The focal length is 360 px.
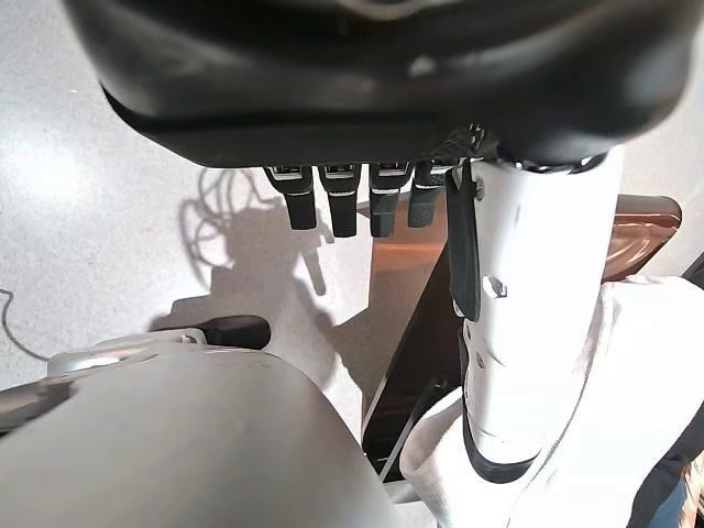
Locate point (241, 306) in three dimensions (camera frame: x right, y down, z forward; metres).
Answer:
(-0.195, 0.074, 0.566)

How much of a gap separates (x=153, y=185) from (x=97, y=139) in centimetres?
9.9

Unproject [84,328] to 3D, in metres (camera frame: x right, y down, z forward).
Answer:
(-0.410, 0.100, 0.521)

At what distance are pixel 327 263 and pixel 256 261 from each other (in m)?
0.113

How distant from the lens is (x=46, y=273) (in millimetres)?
508

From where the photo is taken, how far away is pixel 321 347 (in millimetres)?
591

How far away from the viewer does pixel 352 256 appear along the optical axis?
1.989ft

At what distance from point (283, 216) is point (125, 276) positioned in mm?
248

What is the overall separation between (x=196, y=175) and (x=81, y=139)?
162 millimetres

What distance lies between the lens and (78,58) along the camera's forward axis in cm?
52.1

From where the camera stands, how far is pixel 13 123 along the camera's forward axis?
49.8cm

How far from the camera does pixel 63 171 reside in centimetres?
51.2

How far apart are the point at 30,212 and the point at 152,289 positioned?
19.3 centimetres

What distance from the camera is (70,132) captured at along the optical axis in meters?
0.515

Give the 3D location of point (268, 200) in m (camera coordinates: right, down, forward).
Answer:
(-0.155, -0.095, 0.579)

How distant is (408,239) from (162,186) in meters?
0.402

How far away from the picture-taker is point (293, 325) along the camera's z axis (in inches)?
22.93

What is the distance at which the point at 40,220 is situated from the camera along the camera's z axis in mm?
505
